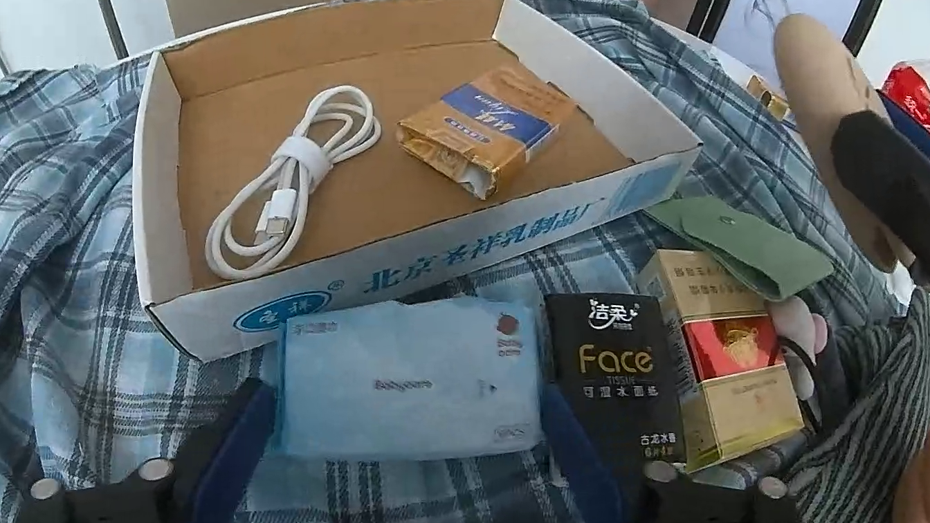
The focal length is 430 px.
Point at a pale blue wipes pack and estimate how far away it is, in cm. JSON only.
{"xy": [441, 379], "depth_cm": 11.0}
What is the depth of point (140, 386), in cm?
13.0
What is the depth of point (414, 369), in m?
0.111
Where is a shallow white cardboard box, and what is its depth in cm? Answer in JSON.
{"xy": [214, 323], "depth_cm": 11.5}
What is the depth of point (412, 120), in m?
0.192
